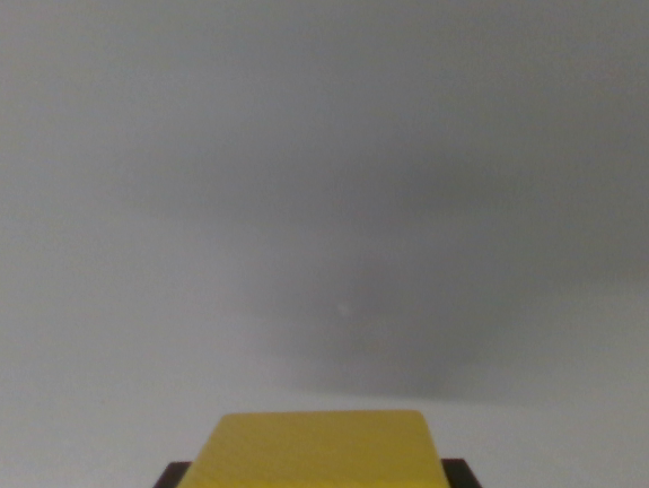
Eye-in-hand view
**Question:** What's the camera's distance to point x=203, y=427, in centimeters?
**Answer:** 21.2 centimeters from the camera.

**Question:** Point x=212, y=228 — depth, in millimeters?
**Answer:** About 210 millimeters from the camera.

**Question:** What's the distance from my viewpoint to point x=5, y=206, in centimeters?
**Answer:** The depth is 21.3 centimeters.

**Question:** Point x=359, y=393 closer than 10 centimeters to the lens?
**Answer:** no

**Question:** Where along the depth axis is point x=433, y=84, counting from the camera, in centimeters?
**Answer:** Depth: 20.5 centimeters.

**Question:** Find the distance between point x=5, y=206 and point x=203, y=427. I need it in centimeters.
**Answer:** That's roughly 9.1 centimeters.

